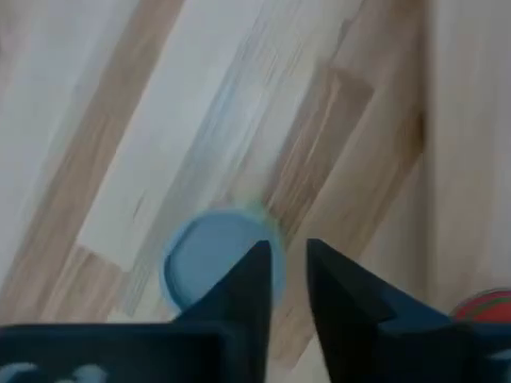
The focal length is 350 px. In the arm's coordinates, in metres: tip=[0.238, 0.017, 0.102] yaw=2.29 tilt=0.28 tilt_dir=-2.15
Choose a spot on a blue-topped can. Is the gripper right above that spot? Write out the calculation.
Blue-topped can: pixel (212, 269)
Where the gripper would land: (285, 207)
Error right in the image ≈ -0.041 m
Error up in the image ≈ -0.028 m
Image right, in the arm's axes = (cos(yaw), sin(yaw)) = (cos(2.29), sin(2.29)) = (-0.659, 0.752)
Image up, in the arm's axes = (-sin(yaw), cos(yaw)) = (-0.752, -0.659)
Move = error right × image right + error up × image up = -0.041 × (-0.659, 0.752) + (-0.028) × (-0.752, -0.659) = (0.048, -0.012) m
Target = tip + move = (0.238, 0.017) + (0.048, -0.012) = (0.286, 0.005) m
Distance to move = √(0.048² + (-0.012)²) = 0.049 m
Lined up (within 0.02 m)? 0.049 ≥ 0.02, so no
